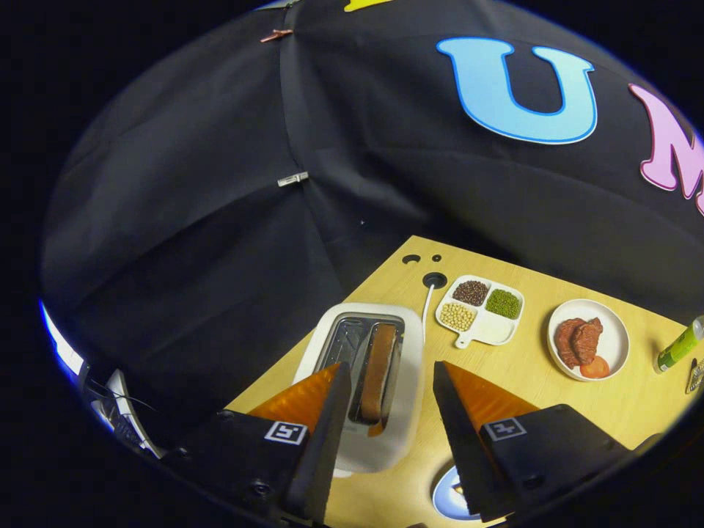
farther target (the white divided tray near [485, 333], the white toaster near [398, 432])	the white divided tray
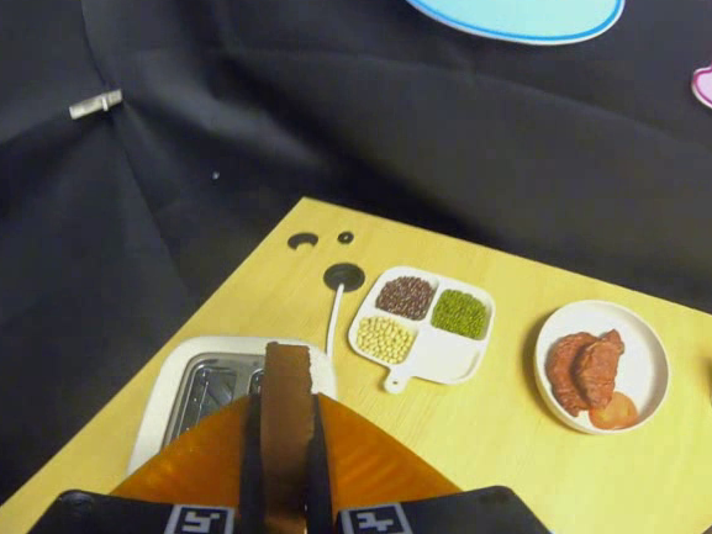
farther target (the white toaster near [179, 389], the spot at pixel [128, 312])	the spot at pixel [128, 312]
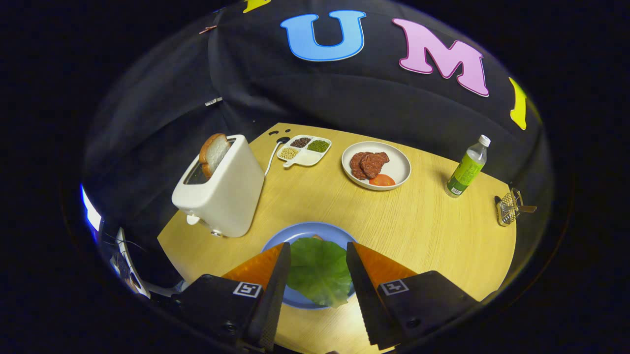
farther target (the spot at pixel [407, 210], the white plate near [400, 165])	the white plate near [400, 165]
